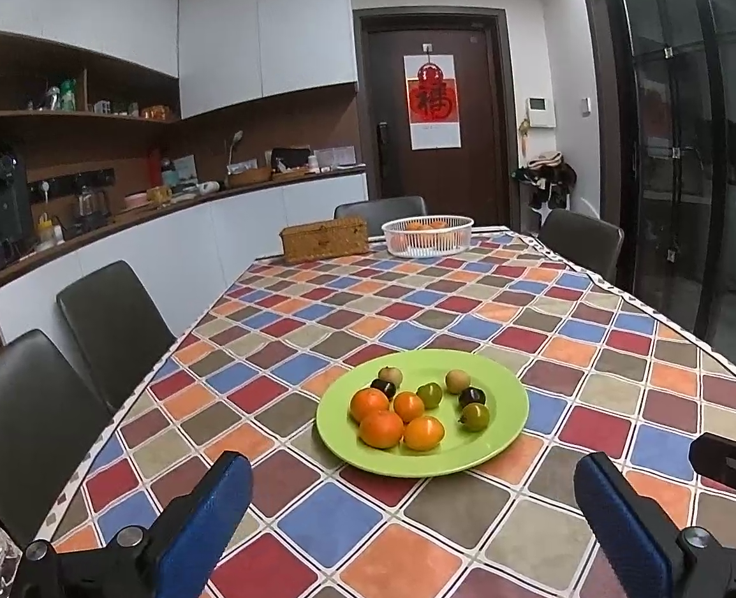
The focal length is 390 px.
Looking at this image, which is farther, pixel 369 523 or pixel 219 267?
pixel 219 267

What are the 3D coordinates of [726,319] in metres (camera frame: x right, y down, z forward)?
(1.410, 0.033, 1.071)

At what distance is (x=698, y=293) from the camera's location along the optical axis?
50.19 inches

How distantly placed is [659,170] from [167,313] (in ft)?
7.681

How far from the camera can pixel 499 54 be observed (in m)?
2.143

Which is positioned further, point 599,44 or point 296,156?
point 296,156

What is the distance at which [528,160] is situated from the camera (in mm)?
2309

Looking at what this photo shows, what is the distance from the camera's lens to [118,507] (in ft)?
1.011

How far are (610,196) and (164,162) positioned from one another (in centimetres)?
266.3

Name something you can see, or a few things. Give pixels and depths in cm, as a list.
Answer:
- wicker box (324, 239): 114.4 cm
- green plate (501, 421): 35.5 cm
- white basket (428, 236): 104.3 cm

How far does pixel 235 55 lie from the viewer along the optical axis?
71.47 inches

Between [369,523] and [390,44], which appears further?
[390,44]

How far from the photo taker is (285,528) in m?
0.281

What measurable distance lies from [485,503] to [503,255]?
2.630 feet

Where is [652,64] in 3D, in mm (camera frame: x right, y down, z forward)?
(1310, -1215, 1276)

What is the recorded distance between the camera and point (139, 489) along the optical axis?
1.097 ft

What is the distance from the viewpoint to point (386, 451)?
34.9 cm

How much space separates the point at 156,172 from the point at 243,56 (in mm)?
895
